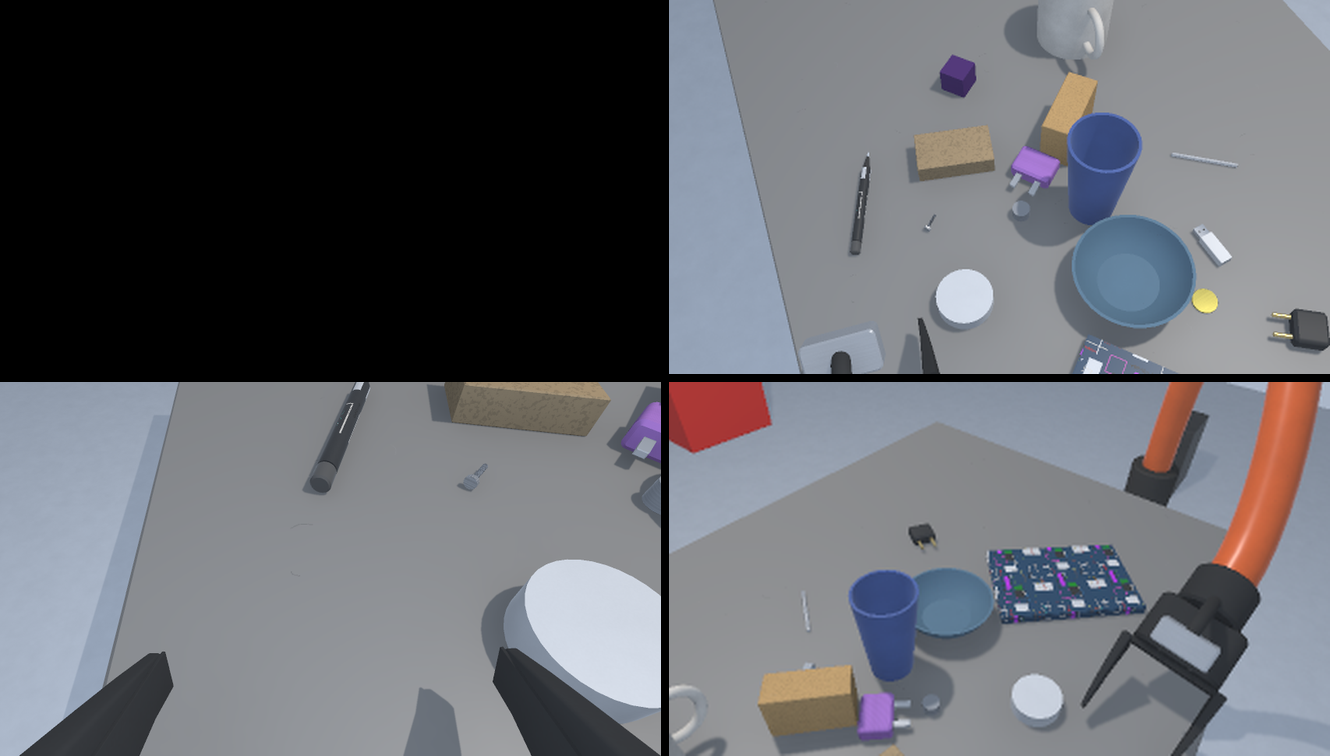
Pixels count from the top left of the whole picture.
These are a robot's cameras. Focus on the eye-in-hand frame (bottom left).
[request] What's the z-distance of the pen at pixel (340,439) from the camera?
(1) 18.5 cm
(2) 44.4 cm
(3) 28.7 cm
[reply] (1) 18.5 cm
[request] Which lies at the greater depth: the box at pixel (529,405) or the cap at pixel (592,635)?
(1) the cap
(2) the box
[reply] (2) the box
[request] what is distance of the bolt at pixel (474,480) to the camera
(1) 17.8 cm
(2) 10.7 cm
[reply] (1) 17.8 cm
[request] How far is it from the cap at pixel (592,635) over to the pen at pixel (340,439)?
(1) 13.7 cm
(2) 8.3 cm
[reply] (1) 13.7 cm
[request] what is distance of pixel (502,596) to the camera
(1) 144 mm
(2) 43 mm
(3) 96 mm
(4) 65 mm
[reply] (1) 144 mm
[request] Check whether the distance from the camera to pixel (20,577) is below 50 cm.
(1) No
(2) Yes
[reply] (1) No
